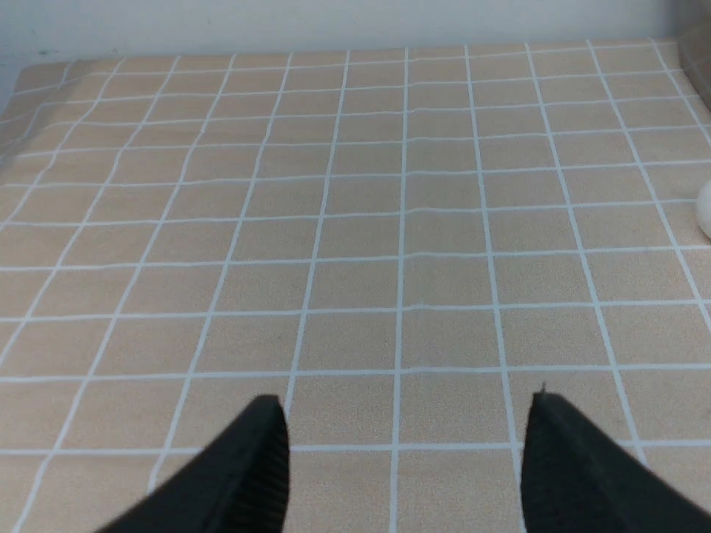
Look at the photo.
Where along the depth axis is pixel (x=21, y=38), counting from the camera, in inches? Maybe 22.9 inches.
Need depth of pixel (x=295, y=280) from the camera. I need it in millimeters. I'd say 336 millimeters.
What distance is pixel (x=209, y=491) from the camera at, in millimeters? Maybe 83 millimeters.
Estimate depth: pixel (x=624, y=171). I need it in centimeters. It's about 38.2 centimeters away.
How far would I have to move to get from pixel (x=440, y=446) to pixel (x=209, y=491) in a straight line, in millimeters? About 186 millimeters apart.
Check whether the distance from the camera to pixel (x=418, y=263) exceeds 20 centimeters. yes
